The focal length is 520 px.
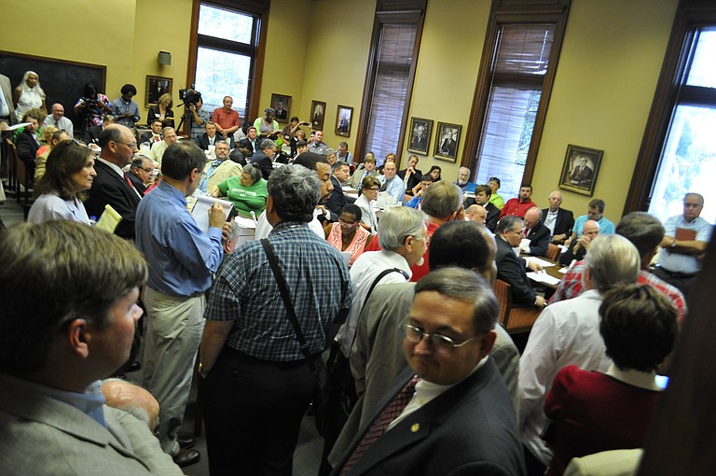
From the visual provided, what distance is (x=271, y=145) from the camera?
26.8ft

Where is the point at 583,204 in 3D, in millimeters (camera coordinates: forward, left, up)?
(8664, -3746, 551)

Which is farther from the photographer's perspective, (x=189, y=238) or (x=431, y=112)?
(x=431, y=112)

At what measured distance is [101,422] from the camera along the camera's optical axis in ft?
3.37

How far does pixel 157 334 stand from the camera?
2832mm

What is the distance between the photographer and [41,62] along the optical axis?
10.8 meters

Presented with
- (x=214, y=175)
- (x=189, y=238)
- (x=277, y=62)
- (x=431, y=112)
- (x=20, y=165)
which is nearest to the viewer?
(x=189, y=238)

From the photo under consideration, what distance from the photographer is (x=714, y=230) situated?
29 centimetres

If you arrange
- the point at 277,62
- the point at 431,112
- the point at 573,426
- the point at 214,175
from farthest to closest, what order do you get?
the point at 277,62
the point at 431,112
the point at 214,175
the point at 573,426

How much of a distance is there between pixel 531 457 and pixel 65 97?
473 inches

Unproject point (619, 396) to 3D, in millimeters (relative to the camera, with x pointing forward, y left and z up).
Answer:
(1641, -824, -498)

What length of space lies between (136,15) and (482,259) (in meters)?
12.9

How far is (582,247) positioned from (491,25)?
6264 millimetres

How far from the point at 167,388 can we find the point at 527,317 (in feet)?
10.2

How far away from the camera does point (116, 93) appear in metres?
11.9

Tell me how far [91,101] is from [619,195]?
9.91 meters

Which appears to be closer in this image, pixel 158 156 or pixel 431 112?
pixel 158 156

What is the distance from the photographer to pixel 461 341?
1.39 metres

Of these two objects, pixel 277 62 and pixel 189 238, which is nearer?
pixel 189 238

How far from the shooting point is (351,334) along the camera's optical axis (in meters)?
2.77

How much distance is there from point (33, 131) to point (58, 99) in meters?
4.02

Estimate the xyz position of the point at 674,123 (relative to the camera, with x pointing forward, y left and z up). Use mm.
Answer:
(7730, -4698, 1695)

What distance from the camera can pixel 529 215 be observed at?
6836 millimetres
